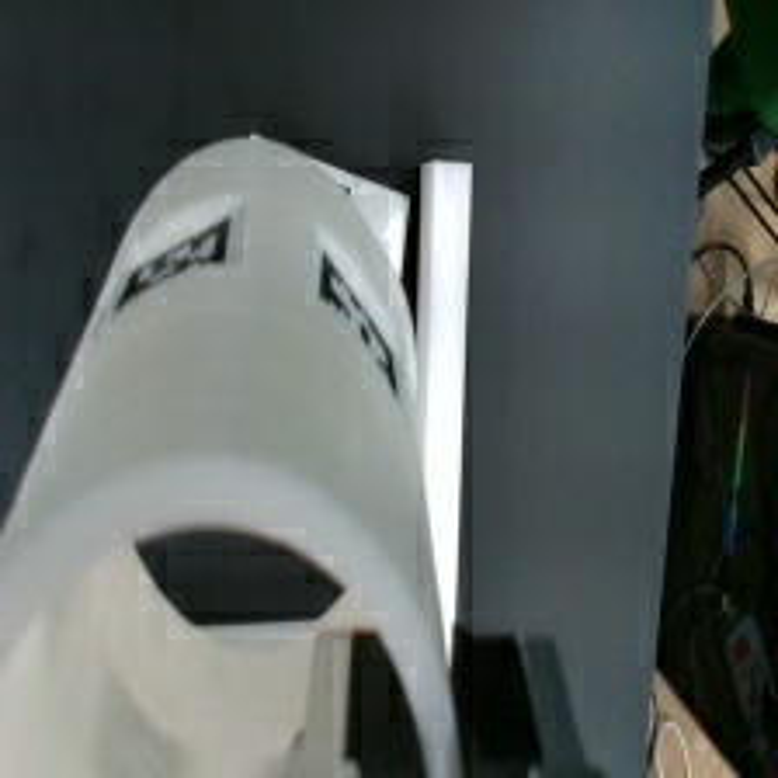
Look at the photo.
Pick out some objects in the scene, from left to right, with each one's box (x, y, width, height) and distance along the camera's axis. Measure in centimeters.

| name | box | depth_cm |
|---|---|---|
| white rectangular bar | [417, 163, 55, 493] | 28.0 |
| green chair | [698, 0, 80, 198] | 78.6 |
| white power strip | [726, 615, 49, 149] | 108.6 |

